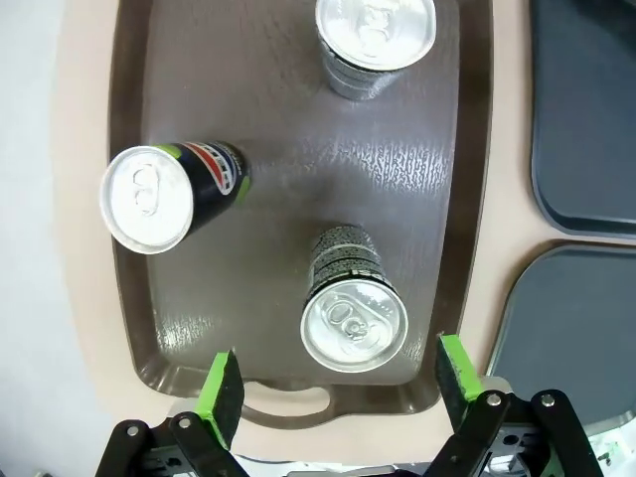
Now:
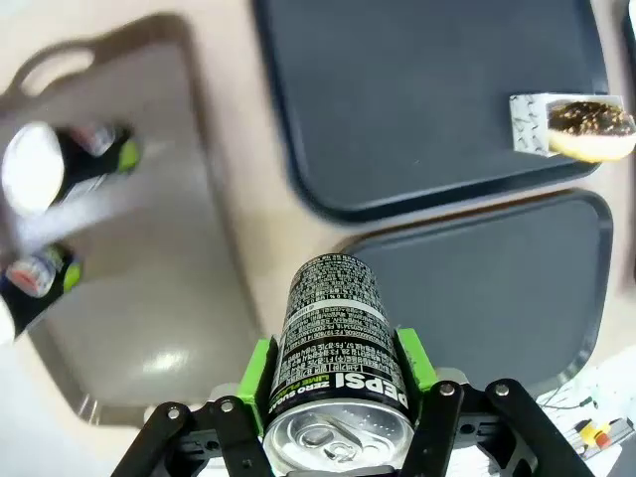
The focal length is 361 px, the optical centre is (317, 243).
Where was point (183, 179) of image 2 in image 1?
[432, 126]
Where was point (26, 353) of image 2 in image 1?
[87, 276]
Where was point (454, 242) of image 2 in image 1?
[612, 270]
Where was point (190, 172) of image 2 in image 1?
[442, 122]
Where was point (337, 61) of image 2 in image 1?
[584, 81]
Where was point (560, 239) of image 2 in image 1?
out of view
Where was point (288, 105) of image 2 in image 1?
[544, 100]
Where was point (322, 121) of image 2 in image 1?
[564, 127]
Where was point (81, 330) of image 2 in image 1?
[202, 265]
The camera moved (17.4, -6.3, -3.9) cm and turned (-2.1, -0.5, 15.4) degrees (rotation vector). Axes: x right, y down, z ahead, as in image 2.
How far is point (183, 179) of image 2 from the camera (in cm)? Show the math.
In image 1: (432, 126)
Lens distortion: too large to triangulate
Depth ~ 28.7 cm
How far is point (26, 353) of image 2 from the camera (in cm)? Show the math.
In image 1: (87, 276)
Lens distortion: too large to triangulate
Depth ~ 34.5 cm
